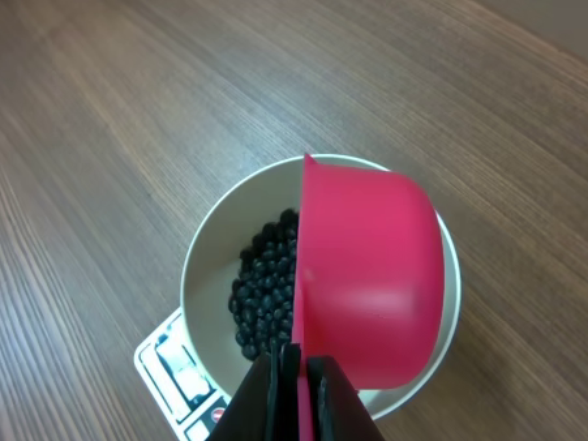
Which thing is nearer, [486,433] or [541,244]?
[486,433]

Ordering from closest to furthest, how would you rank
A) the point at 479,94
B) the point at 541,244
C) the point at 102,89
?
1. the point at 541,244
2. the point at 479,94
3. the point at 102,89

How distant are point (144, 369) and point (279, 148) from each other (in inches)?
9.13

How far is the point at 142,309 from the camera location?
38.1 centimetres

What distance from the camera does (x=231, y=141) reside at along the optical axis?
430 mm

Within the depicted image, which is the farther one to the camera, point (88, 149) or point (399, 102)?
point (88, 149)

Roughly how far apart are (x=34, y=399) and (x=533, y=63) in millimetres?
547

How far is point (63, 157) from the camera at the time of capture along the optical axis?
0.471 m

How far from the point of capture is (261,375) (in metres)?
0.081

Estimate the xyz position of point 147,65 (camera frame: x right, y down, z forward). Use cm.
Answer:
(-17.1, -18.1, 49.6)

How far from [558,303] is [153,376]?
1.045 ft

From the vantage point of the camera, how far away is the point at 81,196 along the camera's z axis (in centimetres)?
44.4

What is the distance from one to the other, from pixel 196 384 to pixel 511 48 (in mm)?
415

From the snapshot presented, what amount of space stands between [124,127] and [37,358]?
248 mm

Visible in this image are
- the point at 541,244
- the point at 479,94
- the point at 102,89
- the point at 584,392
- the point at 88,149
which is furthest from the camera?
the point at 102,89

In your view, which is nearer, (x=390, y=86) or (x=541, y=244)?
(x=541, y=244)

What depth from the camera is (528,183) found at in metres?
0.350

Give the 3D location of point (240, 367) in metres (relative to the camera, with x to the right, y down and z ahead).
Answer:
(-0.035, 0.096, 0.276)

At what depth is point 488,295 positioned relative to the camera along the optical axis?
32.4cm

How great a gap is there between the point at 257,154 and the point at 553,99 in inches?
10.83

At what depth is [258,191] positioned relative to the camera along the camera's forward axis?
0.973 ft

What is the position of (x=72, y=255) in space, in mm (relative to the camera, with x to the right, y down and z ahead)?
(-220, 34, 419)

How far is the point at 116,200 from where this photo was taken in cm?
43.2
